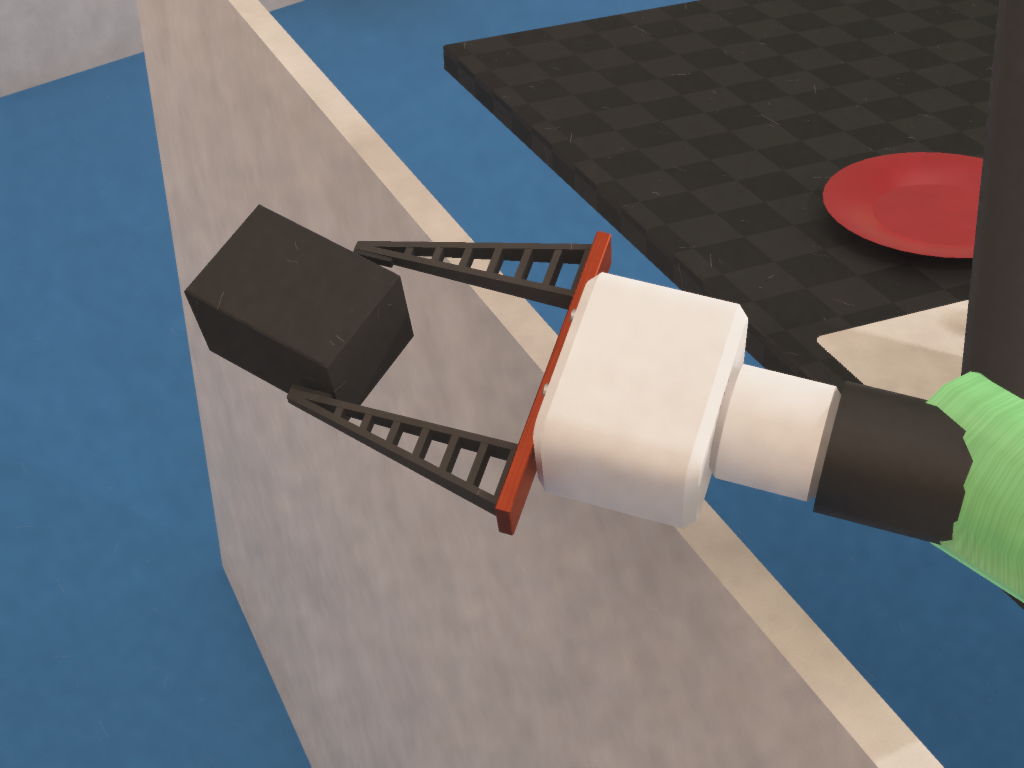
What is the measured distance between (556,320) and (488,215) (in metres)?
0.371

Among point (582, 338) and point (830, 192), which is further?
point (830, 192)

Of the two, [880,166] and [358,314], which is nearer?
[358,314]

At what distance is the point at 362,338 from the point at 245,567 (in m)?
1.217

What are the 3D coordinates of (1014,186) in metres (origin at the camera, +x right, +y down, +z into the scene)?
(0.200, -0.079, 0.642)

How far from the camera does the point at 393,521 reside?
1.098m

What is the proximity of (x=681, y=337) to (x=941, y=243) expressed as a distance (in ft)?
2.571

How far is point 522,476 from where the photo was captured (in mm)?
588

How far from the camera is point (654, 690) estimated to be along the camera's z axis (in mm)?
718

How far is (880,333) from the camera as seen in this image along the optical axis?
1207 millimetres

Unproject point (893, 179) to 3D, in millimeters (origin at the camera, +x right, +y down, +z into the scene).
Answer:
(334, -179, 1410)

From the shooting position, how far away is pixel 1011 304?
606 mm

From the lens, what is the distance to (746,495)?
2.065 metres

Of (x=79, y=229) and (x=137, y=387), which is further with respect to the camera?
(x=79, y=229)

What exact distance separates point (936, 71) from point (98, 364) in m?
1.303

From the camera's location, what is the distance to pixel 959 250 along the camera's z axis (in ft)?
4.231

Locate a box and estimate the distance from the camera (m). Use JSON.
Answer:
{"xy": [300, 309], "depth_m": 0.617}

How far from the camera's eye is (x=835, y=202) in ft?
4.468
